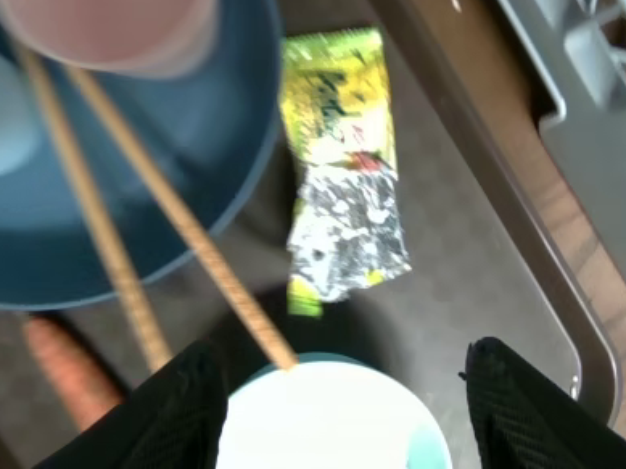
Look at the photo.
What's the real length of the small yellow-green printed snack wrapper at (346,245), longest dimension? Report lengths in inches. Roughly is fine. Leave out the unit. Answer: 5
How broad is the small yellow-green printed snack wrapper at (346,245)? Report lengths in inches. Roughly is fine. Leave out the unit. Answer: 2
